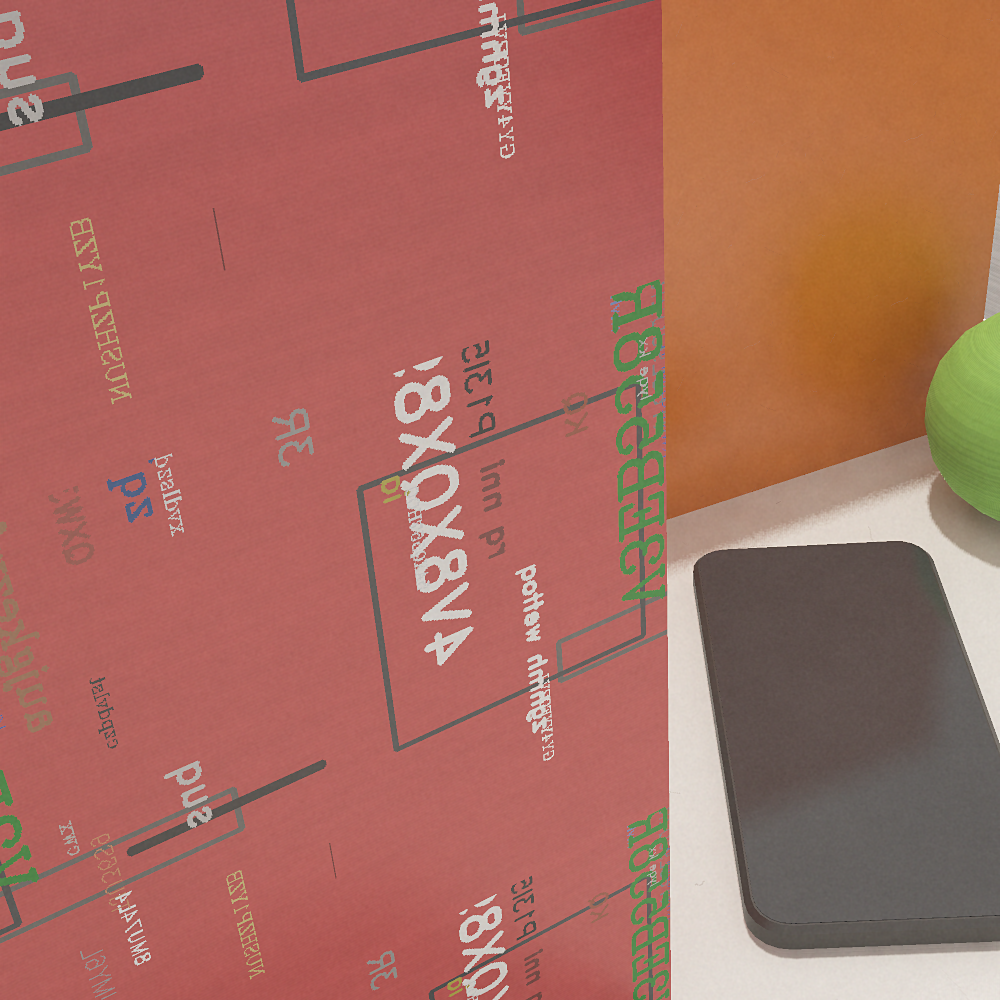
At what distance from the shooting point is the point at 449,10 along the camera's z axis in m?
0.212

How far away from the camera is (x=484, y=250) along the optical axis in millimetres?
233

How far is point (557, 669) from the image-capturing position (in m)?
0.284

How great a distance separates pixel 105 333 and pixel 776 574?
0.984 feet

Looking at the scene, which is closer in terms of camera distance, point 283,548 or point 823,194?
point 283,548

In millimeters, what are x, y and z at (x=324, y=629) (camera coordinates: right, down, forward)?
(-28, 20, 251)

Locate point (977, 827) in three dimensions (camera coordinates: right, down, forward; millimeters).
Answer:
(116, 79, 385)

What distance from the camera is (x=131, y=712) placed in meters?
0.238

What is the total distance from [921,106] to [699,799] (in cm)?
21.6

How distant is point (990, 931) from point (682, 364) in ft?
0.631

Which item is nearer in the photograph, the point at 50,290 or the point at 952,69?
the point at 50,290

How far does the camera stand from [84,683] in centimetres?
23.1

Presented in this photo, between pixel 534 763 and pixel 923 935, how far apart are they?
0.415 feet

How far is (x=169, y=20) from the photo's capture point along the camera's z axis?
19.2 cm

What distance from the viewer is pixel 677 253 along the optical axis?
0.461 metres

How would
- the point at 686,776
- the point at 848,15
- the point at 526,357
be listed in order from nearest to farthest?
the point at 526,357 < the point at 686,776 < the point at 848,15

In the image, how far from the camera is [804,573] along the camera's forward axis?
47.2 cm

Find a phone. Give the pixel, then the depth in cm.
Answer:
[850, 747], 41.1 cm
